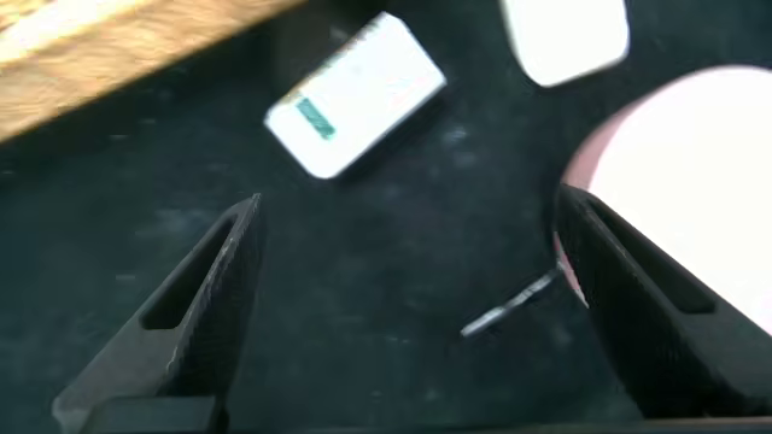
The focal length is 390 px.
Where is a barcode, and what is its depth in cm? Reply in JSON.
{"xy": [316, 118], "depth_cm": 18.8}
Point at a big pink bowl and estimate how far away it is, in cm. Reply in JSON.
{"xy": [688, 181], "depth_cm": 19.0}
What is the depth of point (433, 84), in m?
0.193
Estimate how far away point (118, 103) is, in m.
0.212
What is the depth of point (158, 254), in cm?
22.2
